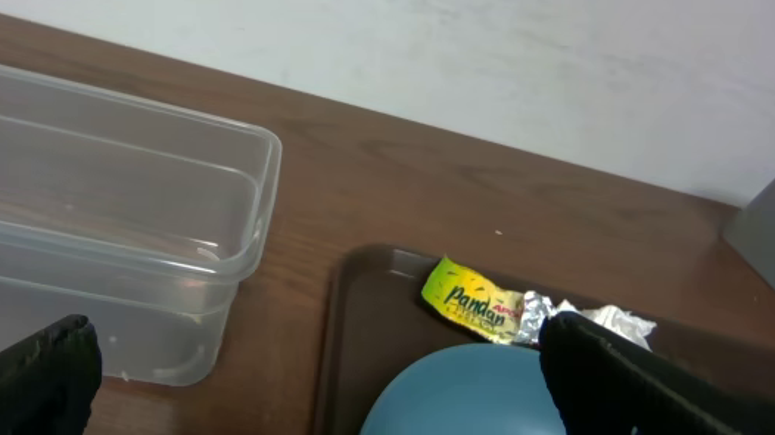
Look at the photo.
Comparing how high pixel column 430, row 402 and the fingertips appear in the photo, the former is lower.
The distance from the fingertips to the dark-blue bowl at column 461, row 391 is 20.7 cm.
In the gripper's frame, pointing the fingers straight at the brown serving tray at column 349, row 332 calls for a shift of 2.2 cm to the right and 15.7 cm down.
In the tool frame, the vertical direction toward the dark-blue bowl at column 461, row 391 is down.
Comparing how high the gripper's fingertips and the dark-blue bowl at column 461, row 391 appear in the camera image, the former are higher.
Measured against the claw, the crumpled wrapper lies right.
